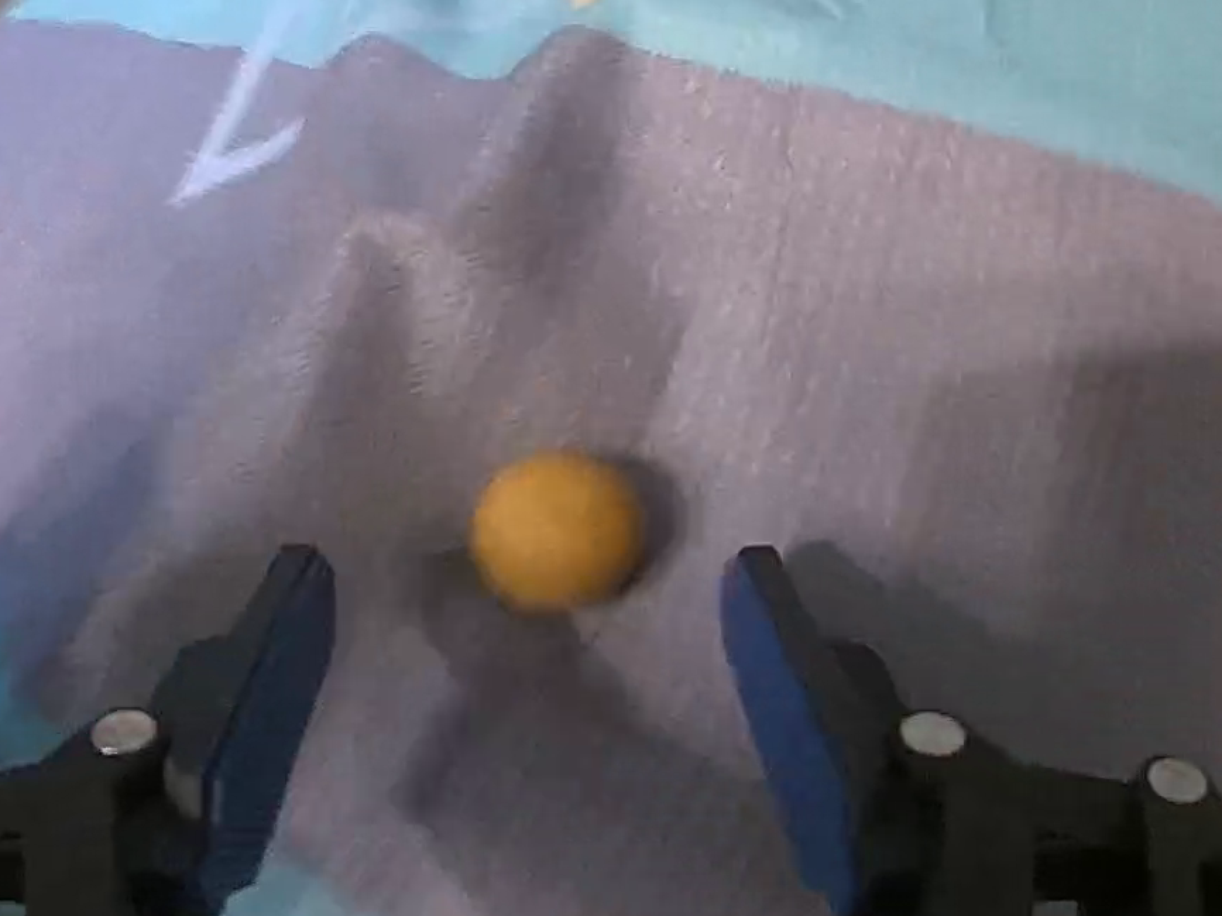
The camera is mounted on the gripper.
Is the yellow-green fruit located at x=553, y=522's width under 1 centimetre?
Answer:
no
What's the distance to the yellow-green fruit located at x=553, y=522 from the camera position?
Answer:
126 millimetres
